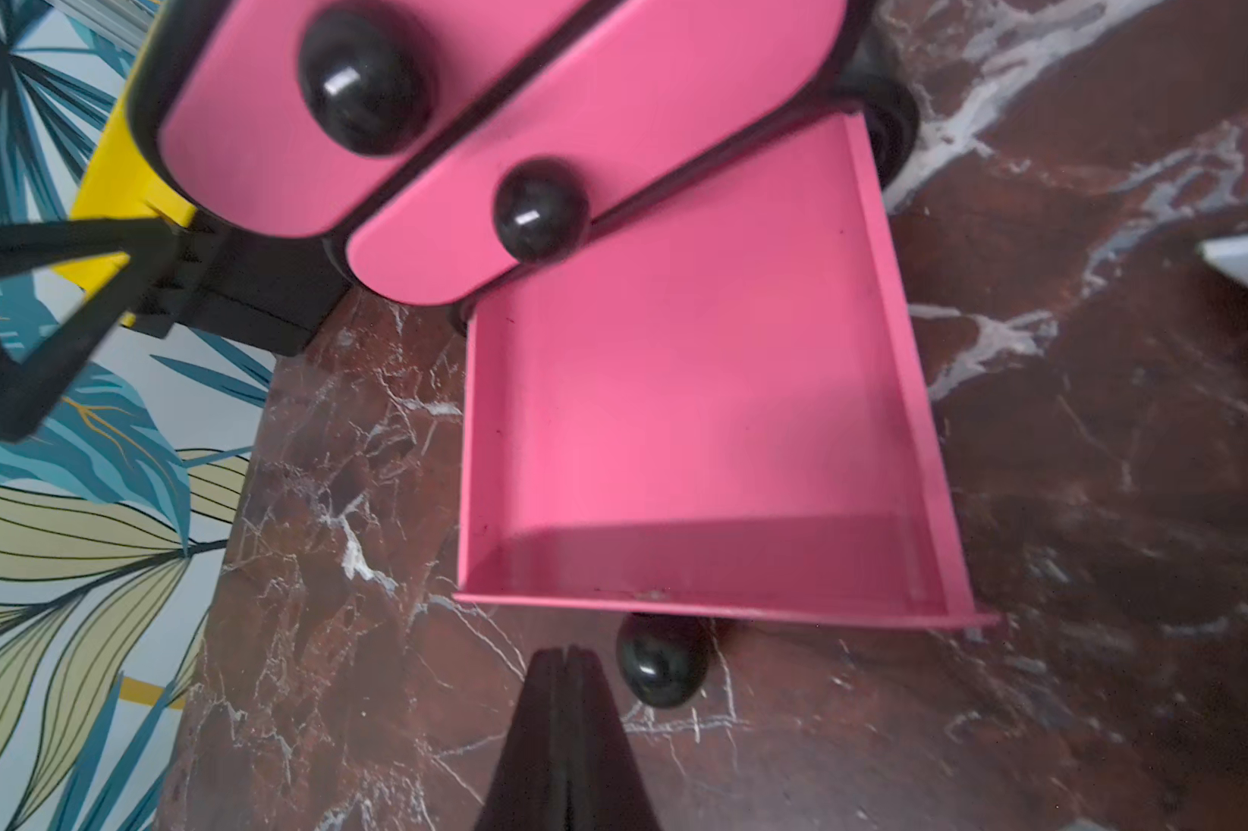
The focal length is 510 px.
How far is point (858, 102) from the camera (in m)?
0.15
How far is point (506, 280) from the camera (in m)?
0.22
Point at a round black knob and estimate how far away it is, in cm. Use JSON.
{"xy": [368, 82], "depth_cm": 10.7}
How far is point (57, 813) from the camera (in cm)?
43.1
